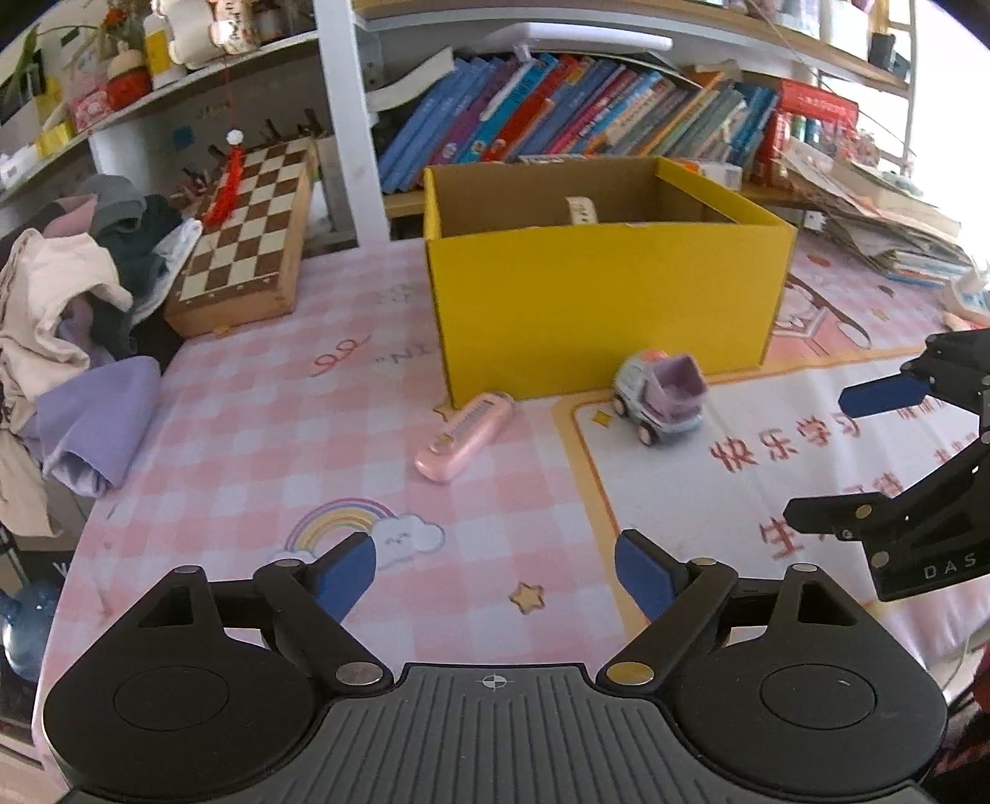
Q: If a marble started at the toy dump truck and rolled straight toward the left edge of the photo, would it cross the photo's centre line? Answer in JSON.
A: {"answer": "yes"}
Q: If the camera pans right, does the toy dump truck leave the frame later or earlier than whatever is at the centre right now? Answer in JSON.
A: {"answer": "later"}
